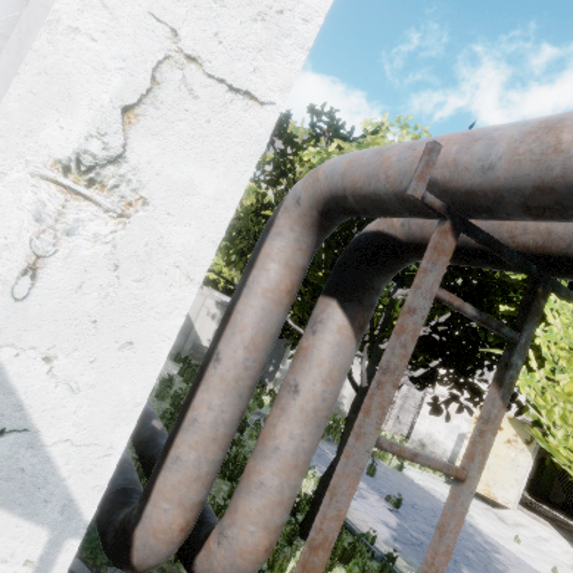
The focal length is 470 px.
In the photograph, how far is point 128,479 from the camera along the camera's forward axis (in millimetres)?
5595

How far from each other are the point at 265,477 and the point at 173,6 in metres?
4.35

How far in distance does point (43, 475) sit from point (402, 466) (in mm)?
20990

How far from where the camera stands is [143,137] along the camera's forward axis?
331 cm

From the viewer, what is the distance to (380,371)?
3.13m

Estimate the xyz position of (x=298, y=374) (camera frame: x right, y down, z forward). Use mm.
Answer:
(88, 888, 5040)

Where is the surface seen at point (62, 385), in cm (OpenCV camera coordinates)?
(-163, 71, 331)

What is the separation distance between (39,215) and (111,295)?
0.77 m

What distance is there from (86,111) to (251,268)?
215 centimetres

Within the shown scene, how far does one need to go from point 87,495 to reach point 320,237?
2949 millimetres

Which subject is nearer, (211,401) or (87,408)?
(87,408)

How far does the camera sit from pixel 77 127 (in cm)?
307

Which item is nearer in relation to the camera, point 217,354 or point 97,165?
point 97,165

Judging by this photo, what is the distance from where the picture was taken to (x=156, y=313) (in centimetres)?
357

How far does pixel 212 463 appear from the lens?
14.8 ft

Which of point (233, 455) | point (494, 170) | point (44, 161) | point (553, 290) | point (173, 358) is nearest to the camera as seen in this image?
point (494, 170)

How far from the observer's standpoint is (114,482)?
5488mm

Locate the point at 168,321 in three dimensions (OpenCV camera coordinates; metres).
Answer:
(-0.93, 0.27, 3.63)

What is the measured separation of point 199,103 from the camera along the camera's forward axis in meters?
3.48

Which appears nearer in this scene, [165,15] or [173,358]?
[165,15]

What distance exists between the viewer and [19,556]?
3.36m

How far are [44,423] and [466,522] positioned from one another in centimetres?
1913

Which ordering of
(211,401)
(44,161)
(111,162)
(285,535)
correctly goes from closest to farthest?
(44,161)
(111,162)
(211,401)
(285,535)
